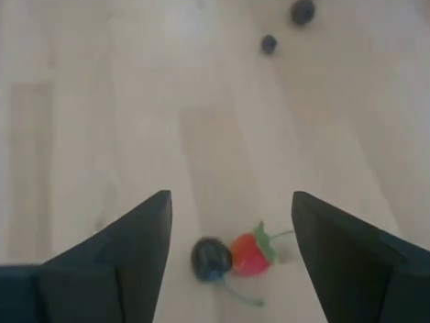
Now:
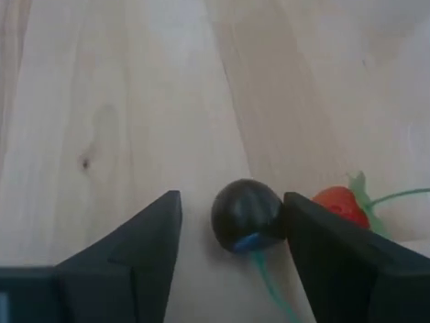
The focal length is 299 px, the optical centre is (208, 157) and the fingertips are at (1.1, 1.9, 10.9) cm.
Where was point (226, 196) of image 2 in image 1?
[196, 247]
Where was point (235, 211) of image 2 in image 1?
[201, 255]
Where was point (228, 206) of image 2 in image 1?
[198, 252]
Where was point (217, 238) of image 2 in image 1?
[194, 271]
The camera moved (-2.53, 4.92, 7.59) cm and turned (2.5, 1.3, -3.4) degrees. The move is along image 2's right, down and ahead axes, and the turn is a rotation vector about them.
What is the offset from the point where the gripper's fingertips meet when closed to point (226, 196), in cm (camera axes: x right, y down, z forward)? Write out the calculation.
In image 1: (196, 247)
Lens distortion: small
With the camera's turn undone = (196, 247) rotated by (-2.5, -1.3, 3.4) degrees = (183, 260)
Shift in y = 260 - 196 = 64 px
Pixels from centre = 260 - 157 = 103 px
Depth = (focal length × move down - pixels from centre × move ahead) / shift = (299 × 4.92 - 103 × 7.59) / 64 = (1471.08 - 781.77) / 64 = 689.31 / 64 = 10.8 cm
Right of the camera = (x - centre x) × depth / focal length = (226 - 208) × 10.8 / 299 = 0.7 cm
Down from the camera = (y - centre y) × depth / focal length = (196 - 157) × 10.8 / 299 = 1.4 cm
From the fingertips = (right, down, depth) - fingertips = (0.7, 1.4, 10.8) - (1.1, 1.9, 10.9) = (-0.4, -0.5, -0.1) cm
Between the fingers? yes
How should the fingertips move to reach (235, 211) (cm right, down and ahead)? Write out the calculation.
In image 1: (201, 255)
Lens distortion: small
With the camera's turn undone = (201, 255) rotated by (-2.5, -1.3, 3.4) degrees = (188, 269)
Shift in y = 269 - 211 = 58 px
Pixels from centre = 269 - 157 = 112 px
Depth = (focal length × move down - pixels from centre × move ahead) / shift = (299 × 4.92 - 112 × 7.59) / 58 = (1471.08 - 850.08) / 58 = 621 / 58 = 10.7 cm
Right of the camera = (x - centre x) × depth / focal length = (235 - 208) × 10.7 / 299 = 1.0 cm
Down from the camera = (y - centre y) × depth / focal length = (211 - 157) × 10.7 / 299 = 1.9 cm
From the fingertips = (right, down, depth) - fingertips = (1.0, 1.9, 10.7) - (1.1, 1.9, 10.9) = (-0.1, 0.0, -0.2) cm
Between the fingers? yes
